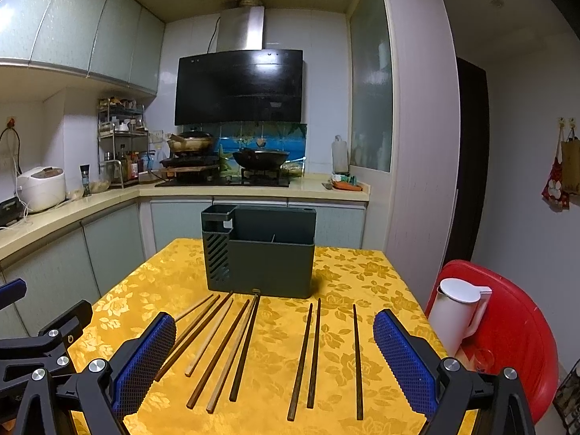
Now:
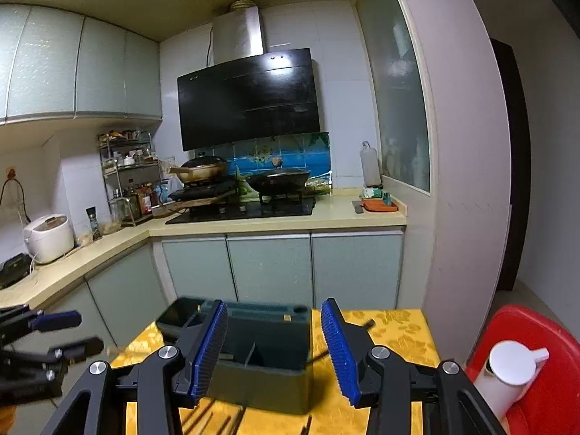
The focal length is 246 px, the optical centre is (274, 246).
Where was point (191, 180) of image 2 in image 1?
[182, 149]
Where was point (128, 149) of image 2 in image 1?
[124, 117]
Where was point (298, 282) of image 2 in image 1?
hidden
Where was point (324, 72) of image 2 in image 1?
[310, 73]
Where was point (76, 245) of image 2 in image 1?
[67, 198]
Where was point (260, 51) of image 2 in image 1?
[259, 46]
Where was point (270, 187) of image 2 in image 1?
[253, 163]
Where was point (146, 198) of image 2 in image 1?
[134, 164]
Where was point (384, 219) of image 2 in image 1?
[350, 194]
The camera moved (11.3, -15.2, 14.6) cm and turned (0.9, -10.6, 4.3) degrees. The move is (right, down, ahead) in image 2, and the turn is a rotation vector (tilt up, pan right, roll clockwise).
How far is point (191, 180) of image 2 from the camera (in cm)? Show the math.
Same point in image 1: (182, 149)
Lens distortion: too large to triangulate
Depth by eye: about 118.7 cm
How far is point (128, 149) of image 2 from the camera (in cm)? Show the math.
Same point in image 1: (124, 117)
Lens distortion: too large to triangulate
Depth by eye: about 128.9 cm
